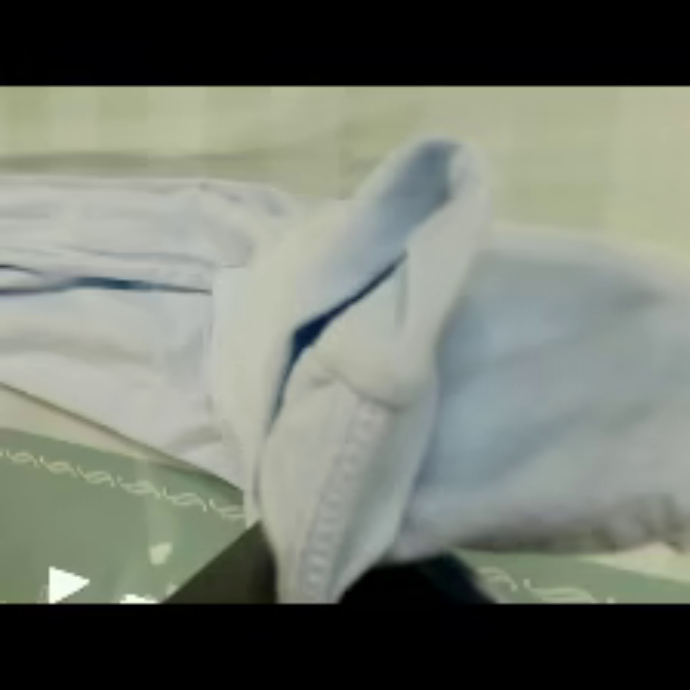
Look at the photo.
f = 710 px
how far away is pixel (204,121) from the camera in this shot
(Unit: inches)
14.4 in
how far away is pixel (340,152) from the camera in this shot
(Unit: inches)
13.0 in
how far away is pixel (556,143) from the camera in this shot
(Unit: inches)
11.1 in
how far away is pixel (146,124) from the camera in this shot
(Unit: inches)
15.2 in
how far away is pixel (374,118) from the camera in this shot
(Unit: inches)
12.5 in
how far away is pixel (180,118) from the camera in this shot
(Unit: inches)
14.7 in
